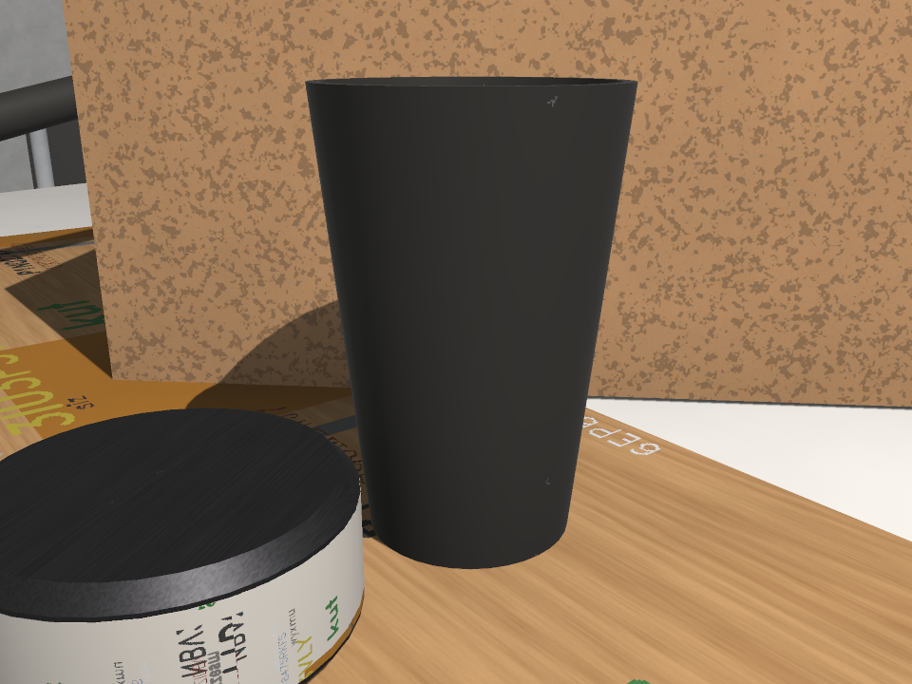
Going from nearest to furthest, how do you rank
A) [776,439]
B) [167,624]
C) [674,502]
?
[167,624], [674,502], [776,439]

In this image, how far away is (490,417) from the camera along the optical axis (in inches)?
7.76

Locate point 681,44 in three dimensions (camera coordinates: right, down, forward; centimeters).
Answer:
(7.3, -9.6, 28.2)

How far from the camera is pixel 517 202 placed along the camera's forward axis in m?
0.178

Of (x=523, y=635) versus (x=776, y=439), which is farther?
(x=776, y=439)

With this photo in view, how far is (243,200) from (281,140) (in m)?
0.026

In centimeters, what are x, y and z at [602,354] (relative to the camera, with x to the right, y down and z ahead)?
(5.3, 0.5, 31.7)

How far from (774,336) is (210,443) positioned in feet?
0.665

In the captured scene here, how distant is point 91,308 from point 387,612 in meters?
0.299

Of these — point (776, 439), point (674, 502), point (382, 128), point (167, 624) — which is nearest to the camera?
point (167, 624)

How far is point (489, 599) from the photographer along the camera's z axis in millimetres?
202

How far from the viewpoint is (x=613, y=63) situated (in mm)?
285

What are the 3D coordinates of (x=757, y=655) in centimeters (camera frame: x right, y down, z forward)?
(6.3, 6.6, 18.3)

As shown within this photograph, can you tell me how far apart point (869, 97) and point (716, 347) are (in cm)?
9.5

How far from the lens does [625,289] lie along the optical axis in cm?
30.9

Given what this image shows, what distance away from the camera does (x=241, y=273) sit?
0.320m

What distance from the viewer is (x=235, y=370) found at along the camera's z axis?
0.333m

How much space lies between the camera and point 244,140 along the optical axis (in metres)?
0.305

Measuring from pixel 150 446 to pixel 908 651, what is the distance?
172mm

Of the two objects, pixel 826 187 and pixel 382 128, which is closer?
pixel 382 128

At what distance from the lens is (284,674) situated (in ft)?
0.540
